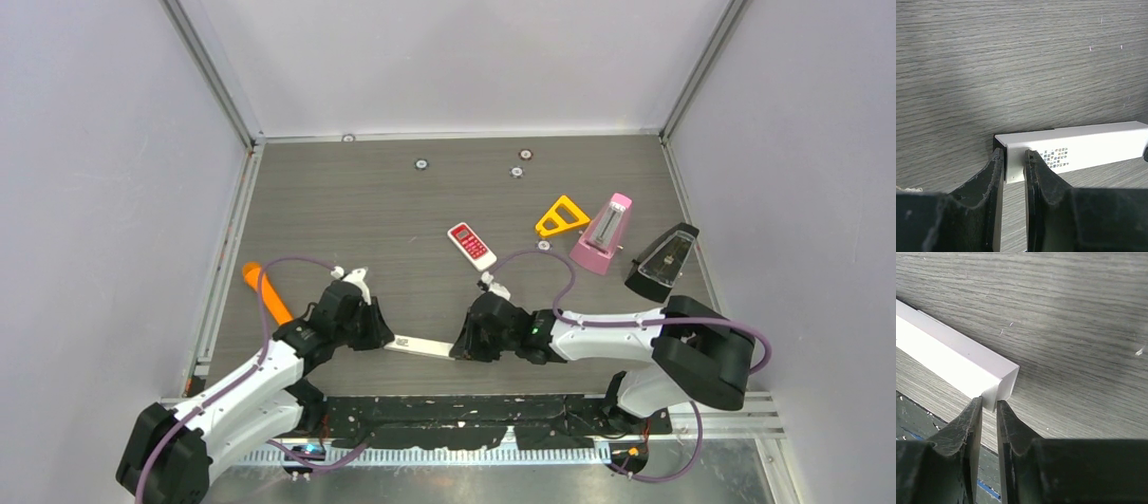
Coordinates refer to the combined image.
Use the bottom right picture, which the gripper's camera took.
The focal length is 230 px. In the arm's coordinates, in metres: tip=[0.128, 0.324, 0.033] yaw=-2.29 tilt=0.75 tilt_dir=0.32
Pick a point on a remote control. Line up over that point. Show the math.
Remote control: pixel (938, 352)
Going straight down, the gripper lands at: (988, 404)
Offset right in the image ≈ -0.043 m
Offset up in the image ≈ 0.026 m
Image right, in the arm's axes = (cos(yaw), sin(yaw)) = (cos(-2.29), sin(-2.29)) = (-0.659, -0.752)
Image up, in the arm's axes = (-sin(yaw), cos(yaw)) = (0.752, -0.659)
Move = offset right · image right + offset up · image up = -0.043 · (-0.659, -0.752) + 0.026 · (0.752, -0.659) = (0.048, 0.015) m
Target = tip + move = (0.128, 0.324) + (0.048, 0.015) = (0.176, 0.339) m
Distance to move = √(0.048² + 0.015²) = 0.050 m
Lined up before the move (within 0.02 m)? 0.050 ≥ 0.02, so no
